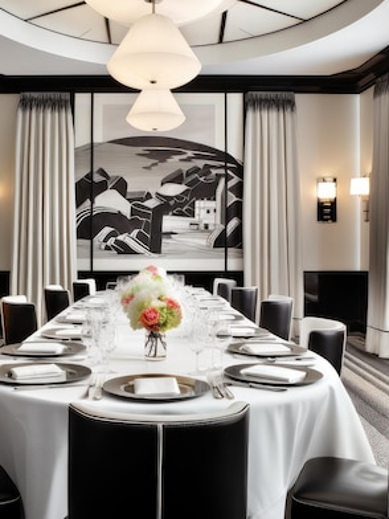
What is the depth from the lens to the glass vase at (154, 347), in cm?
266.2
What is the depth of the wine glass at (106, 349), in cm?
237.5
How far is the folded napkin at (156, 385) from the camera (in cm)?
202.0
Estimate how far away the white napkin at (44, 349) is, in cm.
274.4
